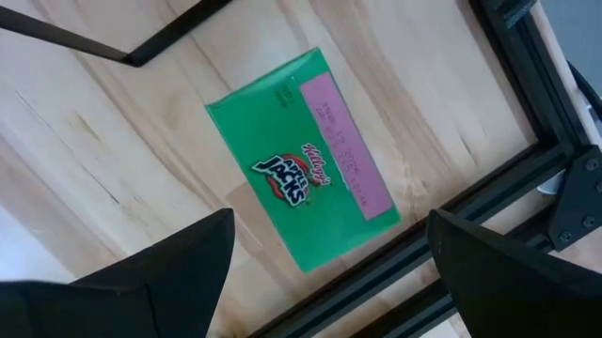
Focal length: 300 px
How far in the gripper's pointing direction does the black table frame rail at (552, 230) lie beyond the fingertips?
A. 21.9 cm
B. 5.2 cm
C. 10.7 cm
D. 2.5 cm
C. 10.7 cm
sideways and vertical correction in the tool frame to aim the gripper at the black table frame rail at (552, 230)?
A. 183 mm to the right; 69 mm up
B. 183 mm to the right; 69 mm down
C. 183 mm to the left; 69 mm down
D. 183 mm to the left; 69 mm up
B. 183 mm to the right; 69 mm down
